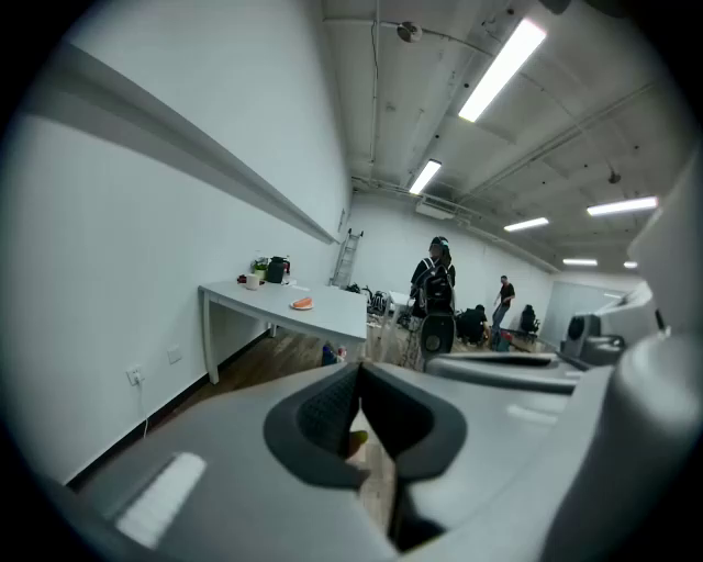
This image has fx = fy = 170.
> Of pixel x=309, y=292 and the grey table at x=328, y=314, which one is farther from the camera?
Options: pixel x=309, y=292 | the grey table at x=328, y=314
pixel x=309, y=292
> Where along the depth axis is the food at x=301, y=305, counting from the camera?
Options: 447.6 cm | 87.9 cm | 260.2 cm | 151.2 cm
87.9 cm
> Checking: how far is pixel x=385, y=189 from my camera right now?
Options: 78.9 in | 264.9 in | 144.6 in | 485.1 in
144.6 in
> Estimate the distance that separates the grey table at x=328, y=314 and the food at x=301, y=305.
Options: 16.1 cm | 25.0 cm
16.1 cm
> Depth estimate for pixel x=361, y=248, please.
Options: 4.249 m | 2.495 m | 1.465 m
4.249 m
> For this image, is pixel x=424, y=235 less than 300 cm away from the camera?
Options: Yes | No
No
